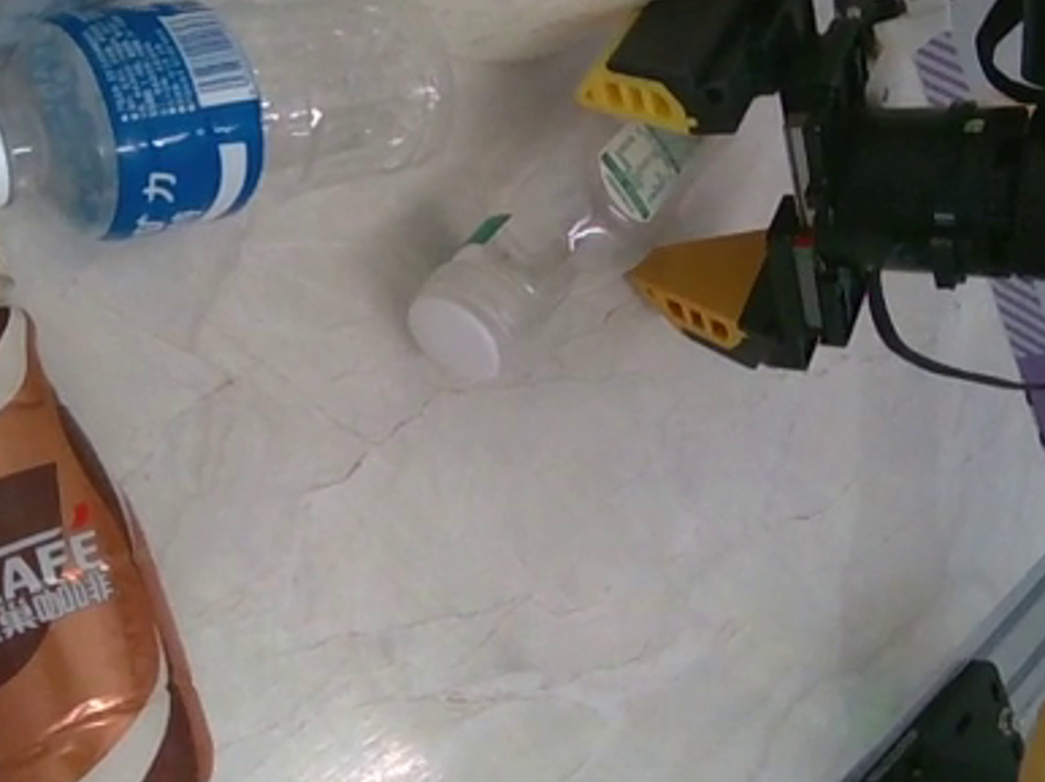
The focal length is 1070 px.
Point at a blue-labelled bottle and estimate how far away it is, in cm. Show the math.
Position in the image: (150, 120)
Edges: (159, 6), (183, 222)
Apparent size = √((183 - 159)² + (222 - 6)²) = 217 px
True size ≈ 5.9 cm
Depth = focal length × true size / apparent size = 1070 × 5.9 / 217 = 29.1 cm
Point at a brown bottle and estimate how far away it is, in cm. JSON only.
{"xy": [58, 661], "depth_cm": 24.9}
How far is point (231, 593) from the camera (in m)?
0.336
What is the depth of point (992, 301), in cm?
64.3
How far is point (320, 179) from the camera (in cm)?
33.0
